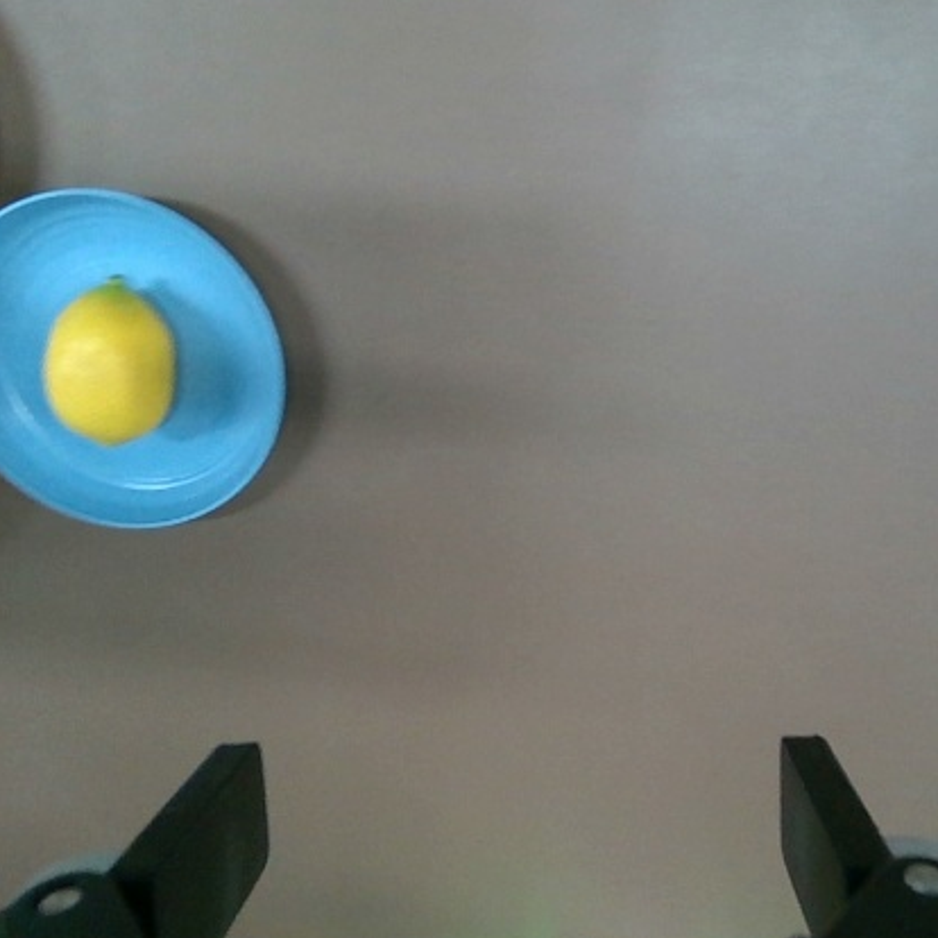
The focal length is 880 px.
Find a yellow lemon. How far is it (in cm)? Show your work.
Pixel: (107, 361)
Edges: (76, 300), (143, 433)
Apparent span = sqrt((143 - 76)^2 + (433 - 300)^2) = 149 px
Actual span ≈ 7.8 cm
Distance = focal length * actual span / apparent span = 880 * 7.8 / 149 = 46.1 cm
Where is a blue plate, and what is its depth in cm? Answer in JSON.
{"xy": [223, 454], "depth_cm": 52.2}
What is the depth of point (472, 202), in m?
0.48
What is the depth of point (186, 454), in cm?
52.6
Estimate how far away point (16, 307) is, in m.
0.50
